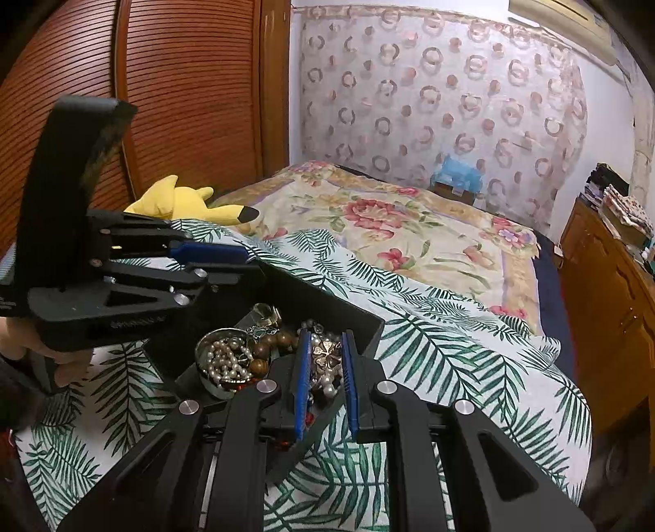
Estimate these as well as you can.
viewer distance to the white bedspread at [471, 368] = 8 in
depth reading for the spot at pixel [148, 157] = 27 in
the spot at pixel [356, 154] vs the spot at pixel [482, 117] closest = The spot at pixel [482, 117]
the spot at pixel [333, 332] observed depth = 8 in
